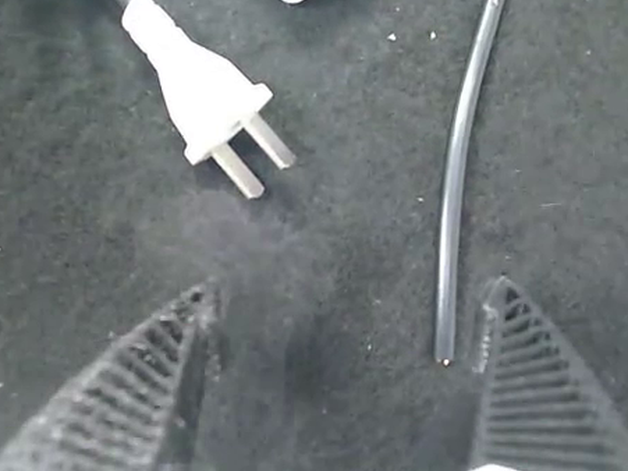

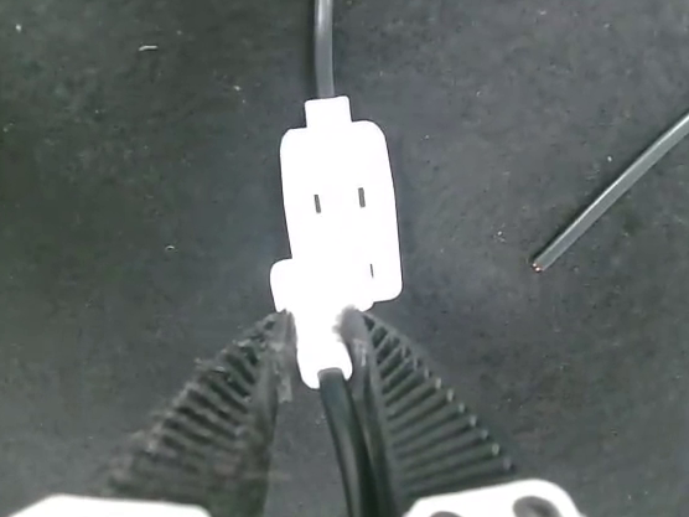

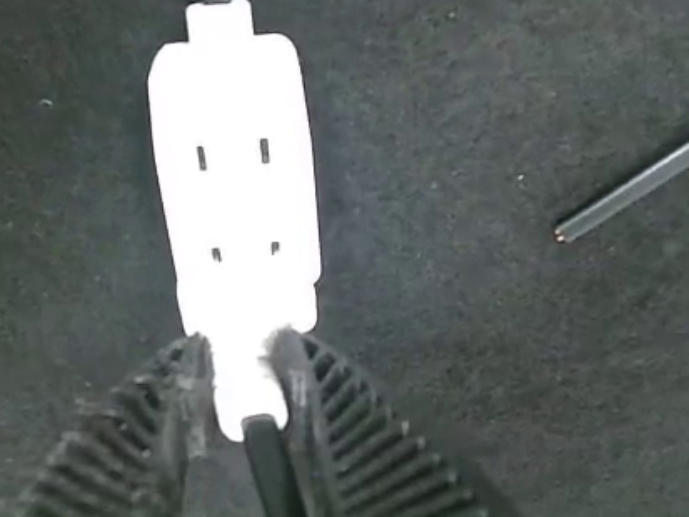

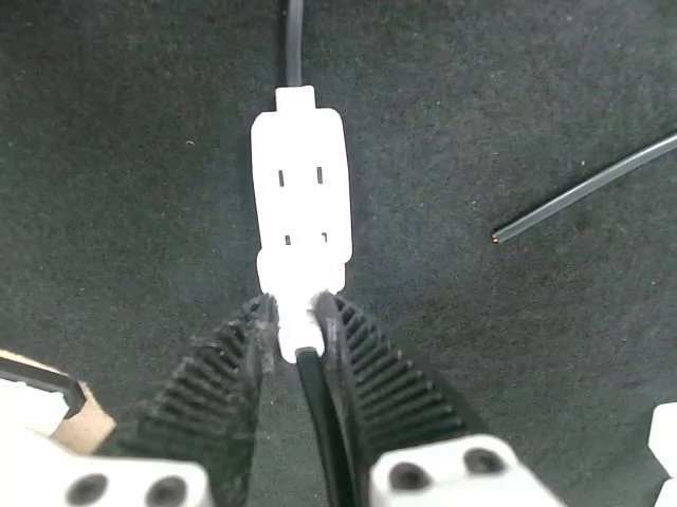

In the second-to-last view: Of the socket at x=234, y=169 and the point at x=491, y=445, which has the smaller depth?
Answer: the socket at x=234, y=169
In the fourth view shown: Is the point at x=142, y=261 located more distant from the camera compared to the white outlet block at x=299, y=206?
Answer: yes
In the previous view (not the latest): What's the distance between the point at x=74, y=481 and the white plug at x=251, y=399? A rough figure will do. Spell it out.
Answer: four centimetres
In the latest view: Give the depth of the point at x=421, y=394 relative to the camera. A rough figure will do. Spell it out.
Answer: nine centimetres
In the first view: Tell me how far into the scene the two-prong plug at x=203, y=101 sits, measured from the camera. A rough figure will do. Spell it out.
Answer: fourteen centimetres
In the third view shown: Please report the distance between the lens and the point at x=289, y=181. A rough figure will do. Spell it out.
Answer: fourteen centimetres
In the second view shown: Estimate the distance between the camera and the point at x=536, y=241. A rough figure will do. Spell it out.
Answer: seventeen centimetres
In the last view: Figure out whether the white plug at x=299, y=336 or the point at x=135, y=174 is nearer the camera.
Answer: the white plug at x=299, y=336
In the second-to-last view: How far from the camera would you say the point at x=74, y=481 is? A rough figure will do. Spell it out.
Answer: nine centimetres
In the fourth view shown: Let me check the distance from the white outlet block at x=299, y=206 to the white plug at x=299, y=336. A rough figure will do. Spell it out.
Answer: four centimetres
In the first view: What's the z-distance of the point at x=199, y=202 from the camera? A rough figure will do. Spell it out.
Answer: sixteen centimetres
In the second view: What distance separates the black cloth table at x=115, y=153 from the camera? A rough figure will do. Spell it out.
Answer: sixteen centimetres
